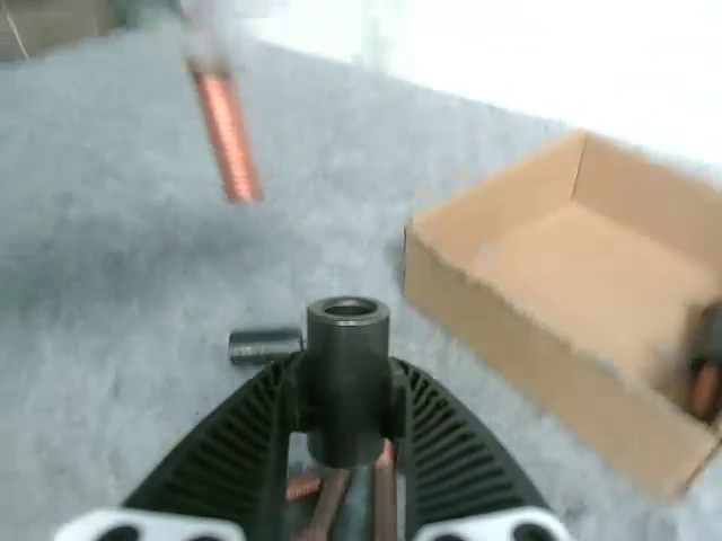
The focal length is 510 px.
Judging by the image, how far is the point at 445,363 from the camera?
252mm

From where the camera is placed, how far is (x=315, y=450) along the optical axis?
120mm

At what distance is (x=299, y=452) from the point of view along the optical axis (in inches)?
8.49

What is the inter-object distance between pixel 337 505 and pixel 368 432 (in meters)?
0.10

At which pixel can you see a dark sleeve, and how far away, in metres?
[348,349], 0.109 metres

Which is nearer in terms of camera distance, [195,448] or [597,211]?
[195,448]

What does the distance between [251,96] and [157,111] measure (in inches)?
3.40

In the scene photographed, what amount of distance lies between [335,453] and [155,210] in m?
0.28

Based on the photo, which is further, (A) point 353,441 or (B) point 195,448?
(A) point 353,441

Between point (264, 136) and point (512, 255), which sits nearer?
point (512, 255)

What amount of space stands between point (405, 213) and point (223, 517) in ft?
0.94

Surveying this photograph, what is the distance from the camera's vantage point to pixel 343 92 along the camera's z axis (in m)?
0.50

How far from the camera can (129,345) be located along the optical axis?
25.8cm

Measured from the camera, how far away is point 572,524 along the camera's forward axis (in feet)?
0.64

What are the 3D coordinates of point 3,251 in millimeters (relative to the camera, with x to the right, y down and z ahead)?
(-227, -12, 311)

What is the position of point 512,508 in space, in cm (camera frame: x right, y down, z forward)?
(2.1, 3.7, 7.9)

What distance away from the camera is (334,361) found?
110 mm

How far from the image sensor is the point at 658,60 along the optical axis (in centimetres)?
41.4
